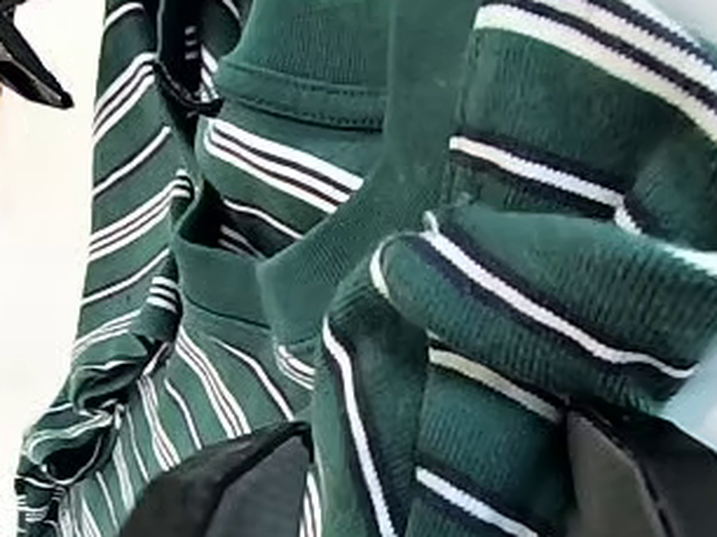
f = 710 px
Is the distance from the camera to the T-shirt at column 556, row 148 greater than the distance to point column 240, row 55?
No.
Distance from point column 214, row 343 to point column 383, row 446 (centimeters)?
10.6
